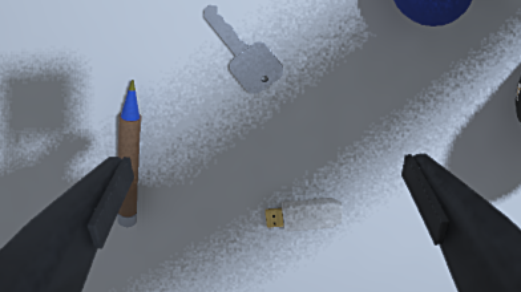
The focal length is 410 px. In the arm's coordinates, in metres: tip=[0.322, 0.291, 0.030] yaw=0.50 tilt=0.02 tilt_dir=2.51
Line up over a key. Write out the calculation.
Key: at (246, 56)
Going straight down, the gripper lands at: (267, 56)
Error right in the image: about -0.011 m
Error up in the image: about 0.000 m
Image right, in the arm's axes = (cos(yaw), sin(yaw)) = (cos(0.50), sin(0.50)) = (0.878, 0.479)
Image up, in the arm's axes = (-sin(yaw), cos(yaw)) = (-0.479, 0.878)
Move = error right * image right + error up * image up = -0.011 * (0.878, 0.479) + 0.000 * (-0.479, 0.878) = (-0.010, -0.005) m
New position = tip + move = (0.322, 0.291) + (-0.010, -0.005) = (0.312, 0.286) m
Length of the move = sqrt((-0.010)^2 + (-0.005)^2) = 0.011 m
Already lined up (within 0.02 m)? 0.011 < 0.02, so yes
